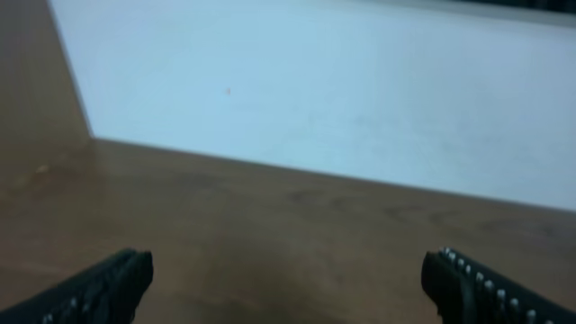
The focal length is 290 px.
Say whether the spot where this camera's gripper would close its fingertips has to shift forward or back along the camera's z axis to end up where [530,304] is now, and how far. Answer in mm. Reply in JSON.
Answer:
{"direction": "back", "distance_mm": 32}

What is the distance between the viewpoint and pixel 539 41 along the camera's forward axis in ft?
1.638

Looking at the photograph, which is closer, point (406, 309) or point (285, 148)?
point (406, 309)

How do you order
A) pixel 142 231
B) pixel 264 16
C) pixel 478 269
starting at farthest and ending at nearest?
1. pixel 264 16
2. pixel 142 231
3. pixel 478 269

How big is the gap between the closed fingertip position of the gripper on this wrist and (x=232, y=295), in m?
0.370

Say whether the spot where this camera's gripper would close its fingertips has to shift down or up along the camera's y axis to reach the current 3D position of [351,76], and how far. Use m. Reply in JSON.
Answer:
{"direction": "up", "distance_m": 0.200}

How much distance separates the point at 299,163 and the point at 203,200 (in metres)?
0.234

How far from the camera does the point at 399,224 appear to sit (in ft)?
1.887

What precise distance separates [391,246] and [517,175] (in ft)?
1.182

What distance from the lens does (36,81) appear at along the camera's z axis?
568 millimetres

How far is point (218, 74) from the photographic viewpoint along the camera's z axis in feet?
1.967

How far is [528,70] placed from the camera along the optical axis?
0.525 m

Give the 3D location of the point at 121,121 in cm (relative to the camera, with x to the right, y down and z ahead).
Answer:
(-40.2, -9.8, 69.1)

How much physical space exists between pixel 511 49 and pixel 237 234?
1.914 ft

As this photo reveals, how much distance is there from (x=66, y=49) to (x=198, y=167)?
0.369 metres

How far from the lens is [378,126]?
2.022 ft

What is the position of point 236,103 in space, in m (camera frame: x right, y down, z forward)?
(-0.116, -0.128, 0.629)

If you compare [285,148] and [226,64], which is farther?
[285,148]

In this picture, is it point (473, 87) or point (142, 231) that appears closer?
point (142, 231)

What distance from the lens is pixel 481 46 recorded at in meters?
0.513

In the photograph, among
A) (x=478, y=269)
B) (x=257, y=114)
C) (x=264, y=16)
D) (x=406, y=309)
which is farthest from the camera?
(x=257, y=114)

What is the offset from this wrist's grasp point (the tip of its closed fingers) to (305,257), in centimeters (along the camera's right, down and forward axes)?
(2.7, 12.5, 39.2)

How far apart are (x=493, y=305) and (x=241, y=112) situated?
607 millimetres

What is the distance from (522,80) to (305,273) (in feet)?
1.722

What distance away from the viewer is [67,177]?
59.1cm

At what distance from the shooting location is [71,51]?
612 millimetres

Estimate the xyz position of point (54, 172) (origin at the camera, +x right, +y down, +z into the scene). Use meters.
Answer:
(-0.489, 0.021, 0.600)
